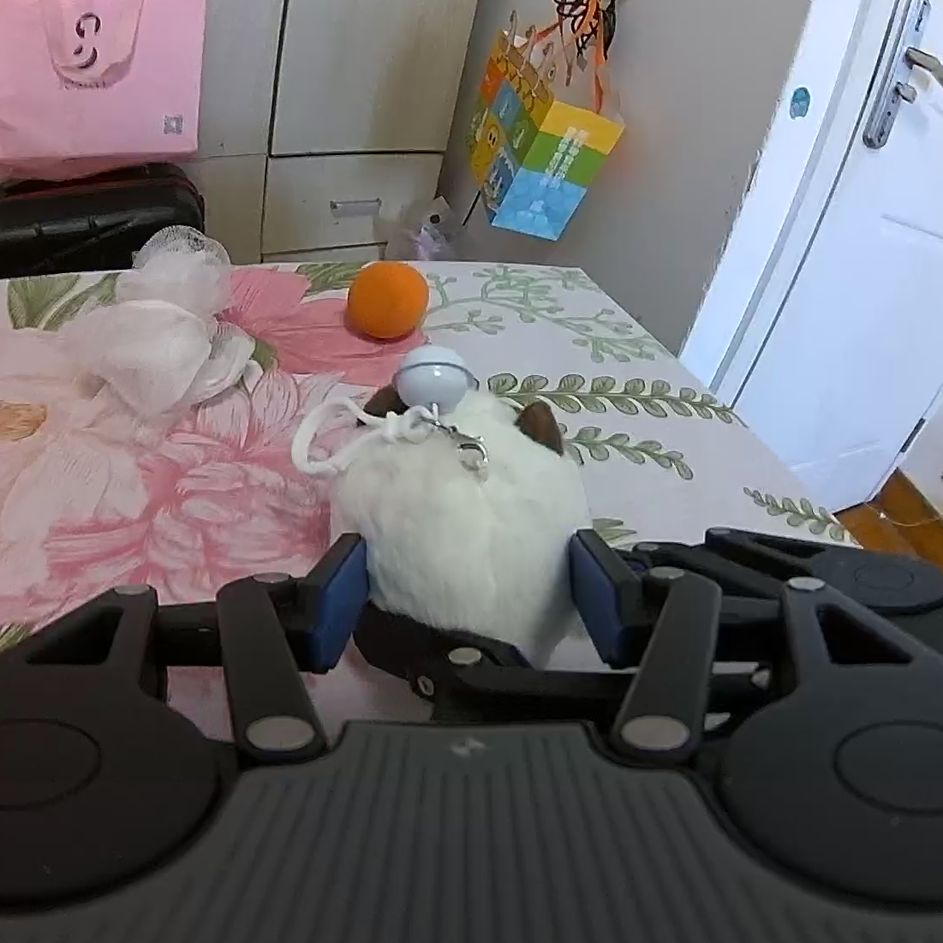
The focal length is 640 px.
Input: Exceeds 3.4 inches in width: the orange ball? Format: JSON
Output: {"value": false}
